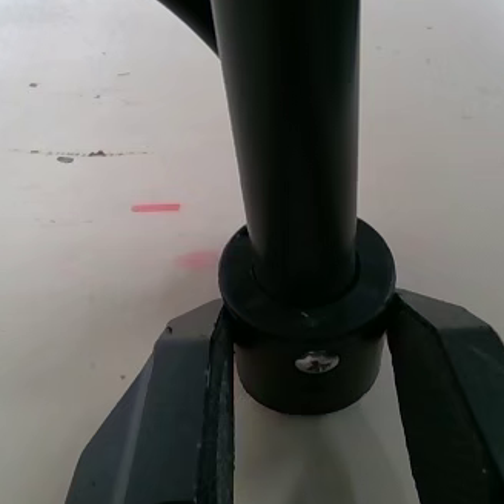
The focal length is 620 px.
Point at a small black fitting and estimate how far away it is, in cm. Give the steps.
Pixel: (308, 358)
Endpoints: (232, 324), (385, 314)
Span in the image = √((385 - 232)² + (324 - 314)²) = 153 px
Real span ≈ 2.2 cm
Distance = focal length · real span / span in the image = 620 · 2.2 / 153 = 8.9 cm
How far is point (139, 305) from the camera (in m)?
0.119
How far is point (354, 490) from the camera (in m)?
0.097
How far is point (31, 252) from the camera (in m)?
0.129
